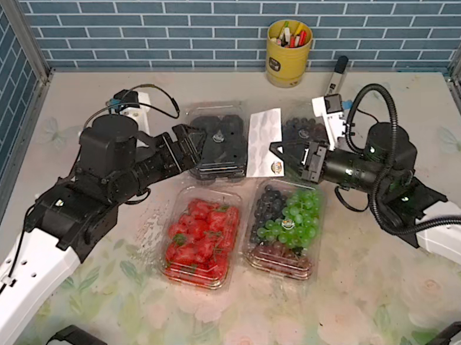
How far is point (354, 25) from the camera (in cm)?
115.7
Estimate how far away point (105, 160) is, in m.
0.519
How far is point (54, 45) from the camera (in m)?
1.209
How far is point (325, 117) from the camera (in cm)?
70.9
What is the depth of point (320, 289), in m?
0.857
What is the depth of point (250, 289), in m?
0.853
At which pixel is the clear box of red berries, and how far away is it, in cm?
(200, 231), 87.0 cm
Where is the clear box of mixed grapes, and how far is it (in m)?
(286, 222), 0.851 m
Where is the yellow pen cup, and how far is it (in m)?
(290, 46), 1.094 m
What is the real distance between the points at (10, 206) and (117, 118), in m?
0.560
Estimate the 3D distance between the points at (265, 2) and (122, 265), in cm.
69.8
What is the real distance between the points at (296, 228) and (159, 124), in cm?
37.5
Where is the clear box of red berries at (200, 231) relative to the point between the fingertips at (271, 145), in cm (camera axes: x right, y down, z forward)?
-13.1, 18.1, 11.4
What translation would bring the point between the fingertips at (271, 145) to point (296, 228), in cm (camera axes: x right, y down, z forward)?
5.8, 17.0, 9.5
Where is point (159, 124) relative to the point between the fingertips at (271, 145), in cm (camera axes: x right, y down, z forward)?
-17.6, -4.1, -10.8
